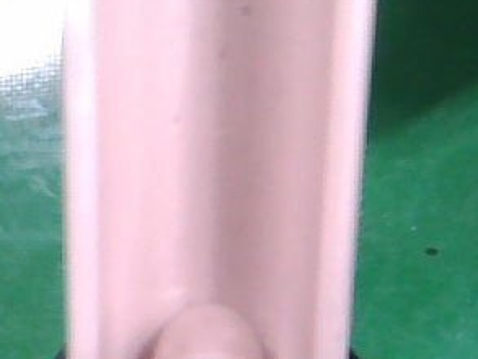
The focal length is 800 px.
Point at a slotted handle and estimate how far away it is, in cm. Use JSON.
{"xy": [212, 79], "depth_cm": 11.0}
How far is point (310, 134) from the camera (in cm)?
10.1
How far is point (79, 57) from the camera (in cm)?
9.7
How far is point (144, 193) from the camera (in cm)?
10.7
